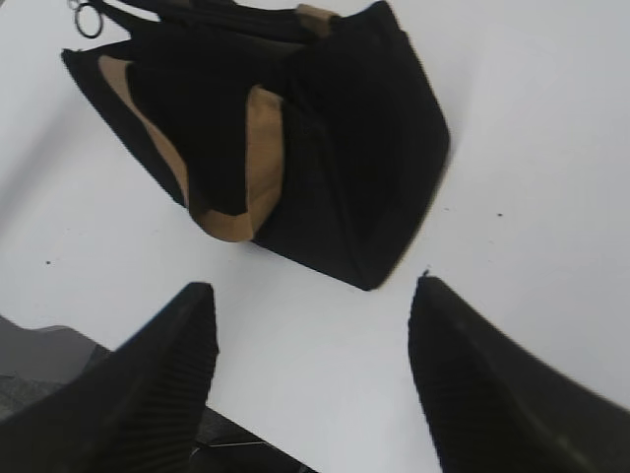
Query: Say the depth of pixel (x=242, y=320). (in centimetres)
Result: 44.8 centimetres.
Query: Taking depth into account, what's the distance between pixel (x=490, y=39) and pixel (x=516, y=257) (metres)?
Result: 0.226 metres.
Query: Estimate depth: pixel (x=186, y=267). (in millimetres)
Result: 489 millimetres.
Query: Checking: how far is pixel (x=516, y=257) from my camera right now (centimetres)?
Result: 39.6 centimetres.
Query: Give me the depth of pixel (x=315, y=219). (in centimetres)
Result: 35.0 centimetres.
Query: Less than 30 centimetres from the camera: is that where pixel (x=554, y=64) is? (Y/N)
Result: N.
